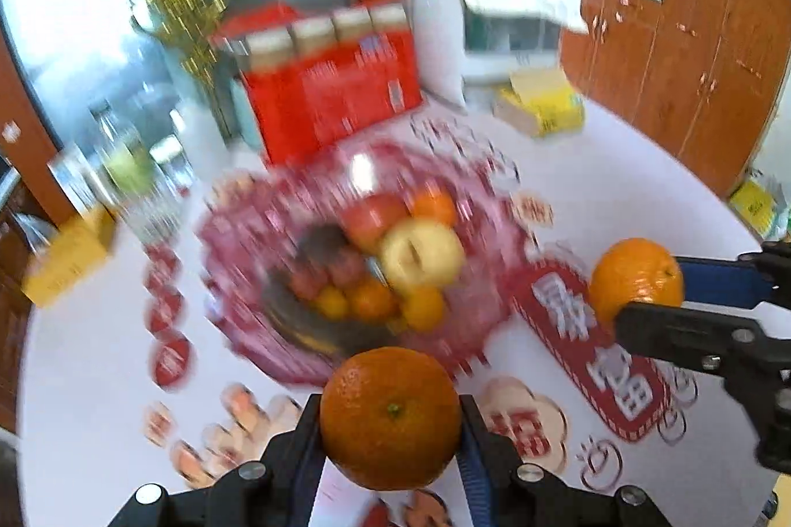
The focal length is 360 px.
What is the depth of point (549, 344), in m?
0.296
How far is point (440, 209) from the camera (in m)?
0.309
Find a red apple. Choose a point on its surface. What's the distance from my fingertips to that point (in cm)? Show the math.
Where the fingertips would meet: at (384, 408), depth ≈ 13.1 cm
Red apple: at (366, 221), depth ≈ 31.0 cm
Ahead = object depth - fingertip depth = 31.0 - 13.1 = 17.9 cm
Right of the fingertips ≈ -1.7 cm
Down from the fingertips ≈ -11.8 cm
Total distance = √(ahead² + right² + down²) = √(17.9² + (-1.7)² + (-11.8)²) = 21.5 cm
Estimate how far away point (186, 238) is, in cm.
41.0
